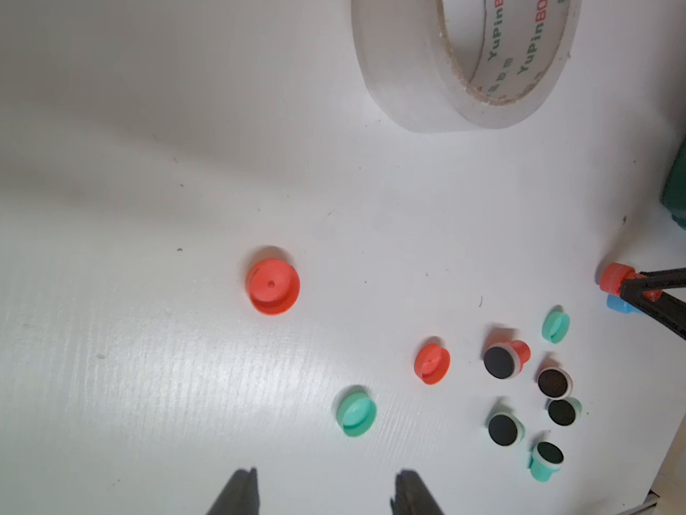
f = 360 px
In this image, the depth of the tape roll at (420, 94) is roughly 15 centimeters.
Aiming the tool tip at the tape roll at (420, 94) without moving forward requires 4 centimeters to the right and 9 centimeters up.
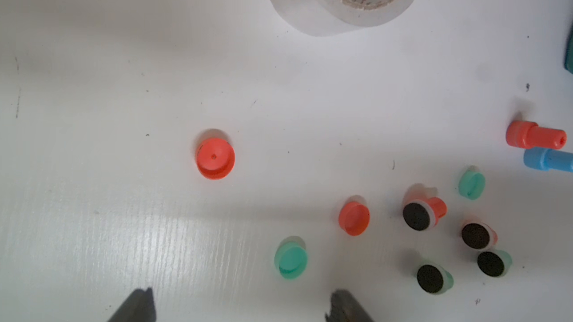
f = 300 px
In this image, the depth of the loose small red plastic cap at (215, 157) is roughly 20 centimeters.
